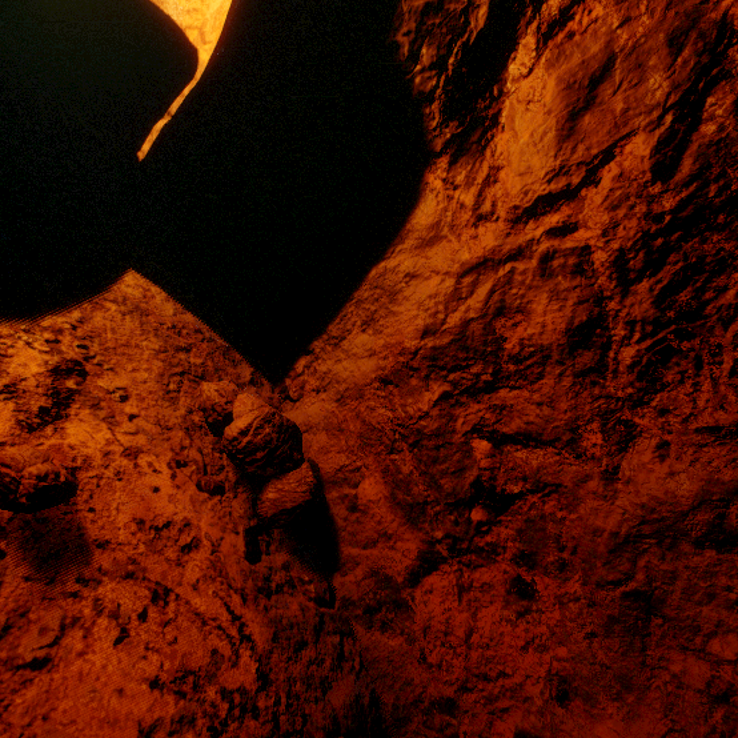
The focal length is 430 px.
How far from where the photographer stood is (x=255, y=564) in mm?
1314

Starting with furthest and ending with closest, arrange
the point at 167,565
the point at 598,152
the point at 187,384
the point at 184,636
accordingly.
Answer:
1. the point at 187,384
2. the point at 598,152
3. the point at 167,565
4. the point at 184,636

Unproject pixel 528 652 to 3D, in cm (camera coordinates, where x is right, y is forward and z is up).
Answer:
(46, 125, -82)

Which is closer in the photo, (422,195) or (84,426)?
(84,426)

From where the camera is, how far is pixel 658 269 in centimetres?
130

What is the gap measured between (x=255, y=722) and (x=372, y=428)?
93 centimetres

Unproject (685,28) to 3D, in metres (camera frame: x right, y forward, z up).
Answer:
(0.91, 1.24, 0.98)

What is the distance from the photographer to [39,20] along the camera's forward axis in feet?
7.92

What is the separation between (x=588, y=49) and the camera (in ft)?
4.39

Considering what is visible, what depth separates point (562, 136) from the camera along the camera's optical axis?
142cm

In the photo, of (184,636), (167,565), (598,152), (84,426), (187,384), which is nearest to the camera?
(184,636)

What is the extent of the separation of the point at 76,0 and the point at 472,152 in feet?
8.12

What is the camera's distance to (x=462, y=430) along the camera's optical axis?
1.48m

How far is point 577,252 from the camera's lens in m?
1.40

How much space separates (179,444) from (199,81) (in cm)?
179

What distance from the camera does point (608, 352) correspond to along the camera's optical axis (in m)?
1.34

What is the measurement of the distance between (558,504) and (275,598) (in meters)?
0.91

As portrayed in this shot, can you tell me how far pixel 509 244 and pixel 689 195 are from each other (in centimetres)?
51

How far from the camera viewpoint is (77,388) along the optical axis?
122 cm

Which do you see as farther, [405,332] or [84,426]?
[405,332]

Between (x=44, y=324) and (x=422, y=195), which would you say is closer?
(x=44, y=324)

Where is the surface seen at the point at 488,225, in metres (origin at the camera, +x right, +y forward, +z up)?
(0.43, 1.57, 0.52)

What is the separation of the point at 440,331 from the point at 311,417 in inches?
27.0
